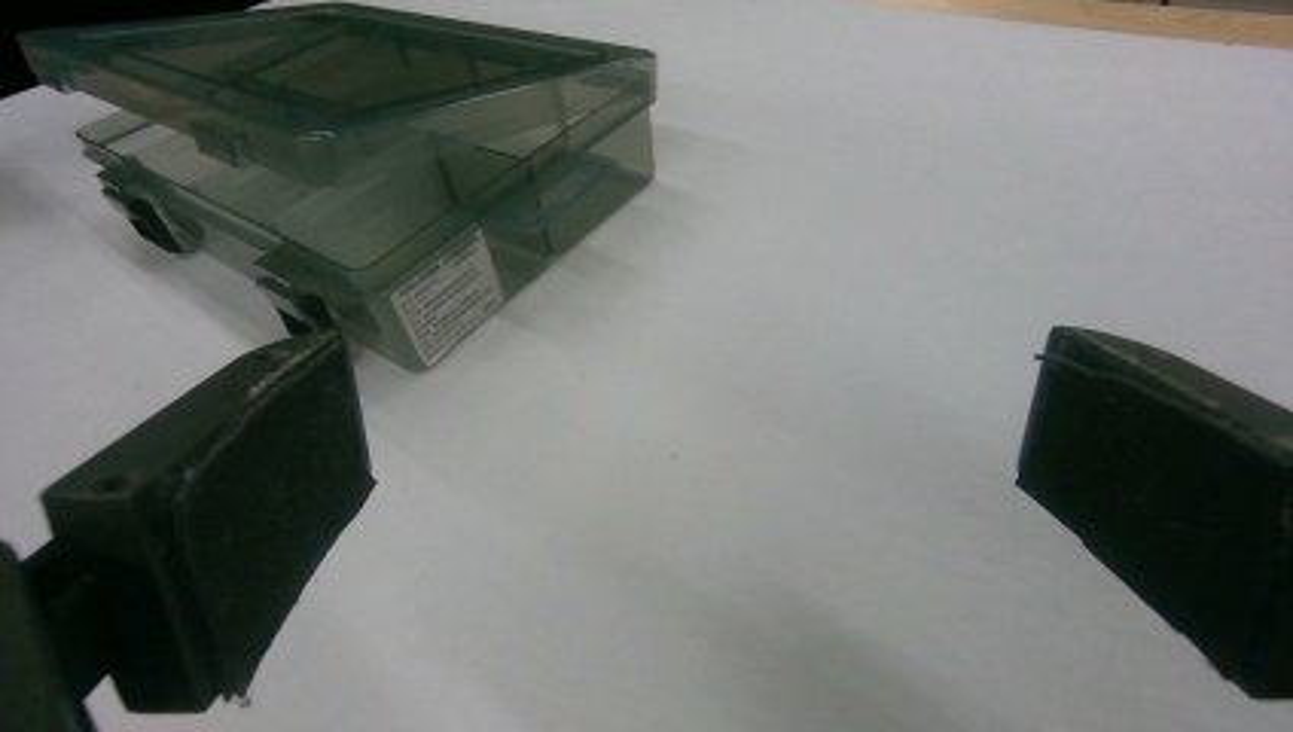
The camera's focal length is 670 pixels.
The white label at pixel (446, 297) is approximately 0.033 m in width.
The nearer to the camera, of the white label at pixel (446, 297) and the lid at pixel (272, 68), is the white label.
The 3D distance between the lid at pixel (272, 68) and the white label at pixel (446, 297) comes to 0.189 m.
